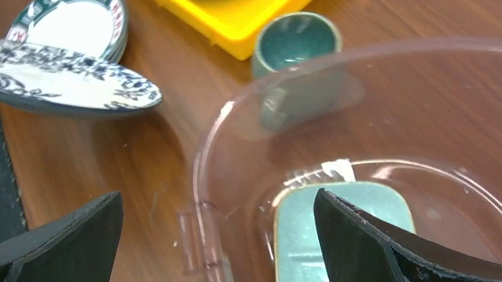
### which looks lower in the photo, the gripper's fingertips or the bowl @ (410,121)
The gripper's fingertips.

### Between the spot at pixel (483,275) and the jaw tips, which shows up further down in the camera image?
The spot at pixel (483,275).

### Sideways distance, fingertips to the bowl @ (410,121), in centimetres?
18.6 cm right.

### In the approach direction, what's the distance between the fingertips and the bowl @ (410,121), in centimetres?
Around 16.4 cm.

